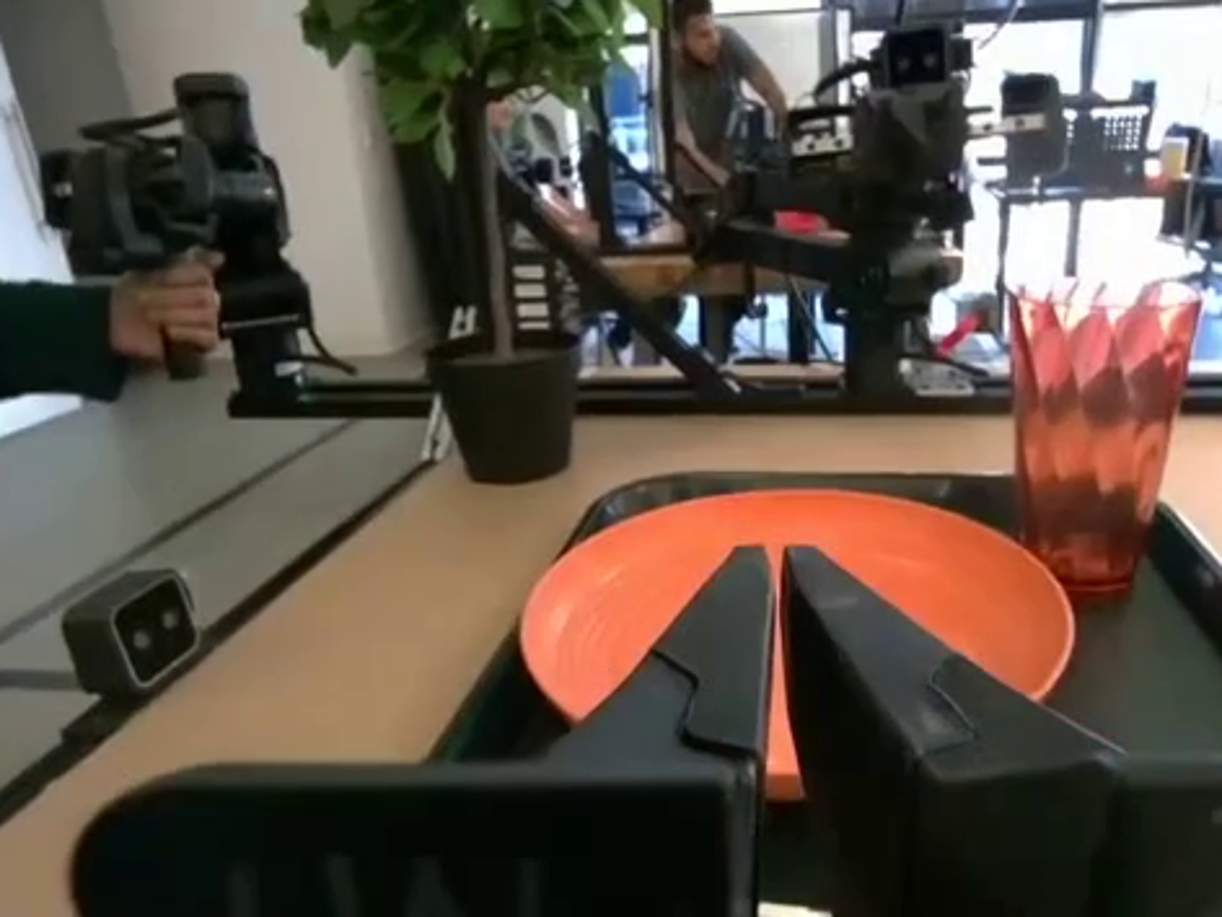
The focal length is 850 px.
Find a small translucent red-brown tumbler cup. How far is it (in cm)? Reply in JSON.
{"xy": [1104, 338], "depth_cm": 41.1}
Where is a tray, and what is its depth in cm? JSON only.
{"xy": [1189, 682], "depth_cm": 38.1}
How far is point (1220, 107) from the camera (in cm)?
448.9
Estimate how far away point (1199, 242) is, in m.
4.722
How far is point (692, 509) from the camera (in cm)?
50.1
